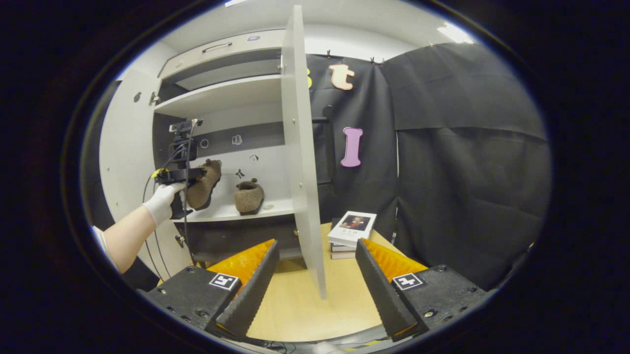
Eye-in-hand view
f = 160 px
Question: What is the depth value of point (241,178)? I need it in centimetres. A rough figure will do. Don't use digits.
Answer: sixty-six centimetres

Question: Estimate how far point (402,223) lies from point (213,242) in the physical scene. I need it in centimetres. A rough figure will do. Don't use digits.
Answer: one hundred twenty-five centimetres

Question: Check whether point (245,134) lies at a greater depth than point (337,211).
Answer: nope

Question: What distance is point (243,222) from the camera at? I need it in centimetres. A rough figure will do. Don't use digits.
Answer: sixty-eight centimetres

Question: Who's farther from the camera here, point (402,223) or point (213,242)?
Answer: point (402,223)

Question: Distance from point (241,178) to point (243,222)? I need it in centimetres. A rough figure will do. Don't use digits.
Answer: twenty-five centimetres

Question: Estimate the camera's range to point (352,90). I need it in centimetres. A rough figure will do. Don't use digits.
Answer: ninety-one centimetres

